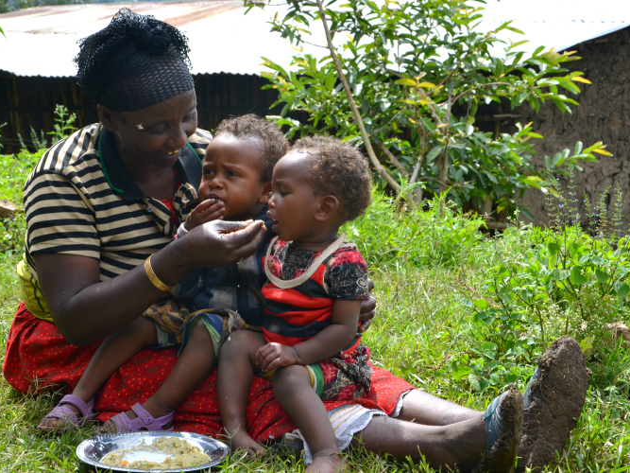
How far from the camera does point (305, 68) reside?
550cm

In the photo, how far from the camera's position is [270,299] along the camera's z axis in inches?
87.4

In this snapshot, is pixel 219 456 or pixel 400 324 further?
pixel 400 324

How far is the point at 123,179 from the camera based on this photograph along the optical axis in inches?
92.0

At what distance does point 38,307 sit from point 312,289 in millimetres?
1143

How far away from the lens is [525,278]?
2868 millimetres

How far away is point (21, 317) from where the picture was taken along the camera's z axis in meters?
2.63

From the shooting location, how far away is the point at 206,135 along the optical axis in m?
2.78

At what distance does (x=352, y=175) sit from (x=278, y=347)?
2.14ft

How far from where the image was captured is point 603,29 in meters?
5.89

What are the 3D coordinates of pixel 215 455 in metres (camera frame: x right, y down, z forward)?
(-0.31, 0.69, 1.98)

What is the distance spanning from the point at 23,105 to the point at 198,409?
365 inches

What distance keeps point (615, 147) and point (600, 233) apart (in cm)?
436

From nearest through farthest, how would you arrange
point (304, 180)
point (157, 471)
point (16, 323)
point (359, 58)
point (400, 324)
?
1. point (157, 471)
2. point (304, 180)
3. point (16, 323)
4. point (400, 324)
5. point (359, 58)

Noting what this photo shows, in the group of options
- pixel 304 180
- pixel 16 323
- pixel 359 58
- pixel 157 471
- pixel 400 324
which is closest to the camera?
pixel 157 471

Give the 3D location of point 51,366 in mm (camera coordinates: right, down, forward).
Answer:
(-1048, 516, 2495)

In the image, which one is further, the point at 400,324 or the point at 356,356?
the point at 400,324

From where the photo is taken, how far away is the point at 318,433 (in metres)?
1.95

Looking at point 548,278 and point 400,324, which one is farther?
point 400,324

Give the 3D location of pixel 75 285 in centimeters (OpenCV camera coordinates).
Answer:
(-82, 17, 215)

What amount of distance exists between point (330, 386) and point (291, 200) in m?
0.65

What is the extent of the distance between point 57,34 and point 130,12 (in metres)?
9.64

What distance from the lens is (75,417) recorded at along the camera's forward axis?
2226mm
